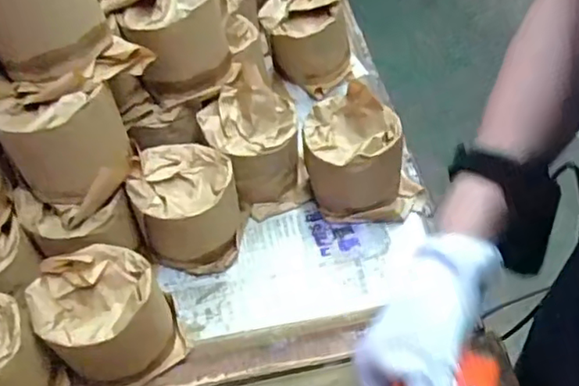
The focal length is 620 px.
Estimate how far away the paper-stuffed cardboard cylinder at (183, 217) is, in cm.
57.8
